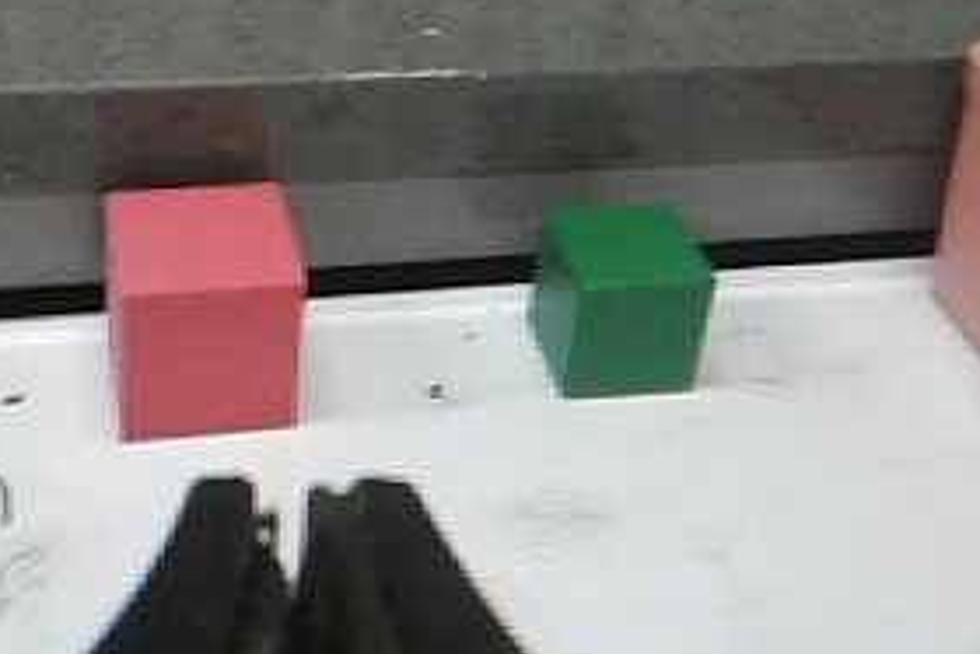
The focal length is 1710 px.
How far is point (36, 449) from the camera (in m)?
0.563
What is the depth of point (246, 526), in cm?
10.9
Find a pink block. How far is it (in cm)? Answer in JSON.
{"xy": [204, 257], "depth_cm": 55.4}
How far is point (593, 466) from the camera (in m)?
0.569
